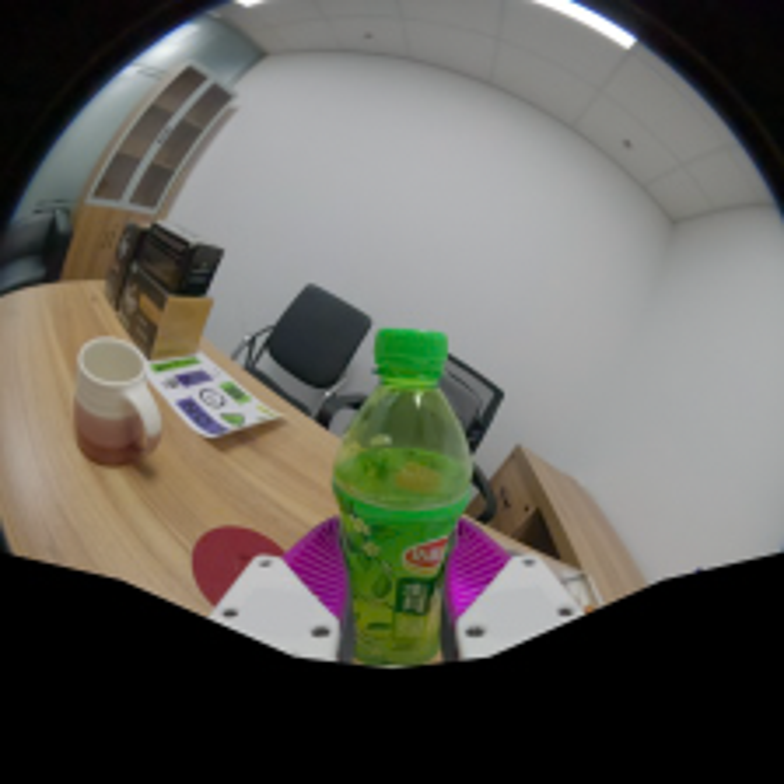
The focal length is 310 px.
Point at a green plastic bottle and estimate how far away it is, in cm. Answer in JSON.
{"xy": [400, 491], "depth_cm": 9.0}
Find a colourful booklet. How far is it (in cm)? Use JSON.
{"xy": [208, 400], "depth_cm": 33.2}
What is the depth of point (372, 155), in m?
1.348
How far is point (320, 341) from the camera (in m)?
1.287
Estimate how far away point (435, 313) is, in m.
1.481
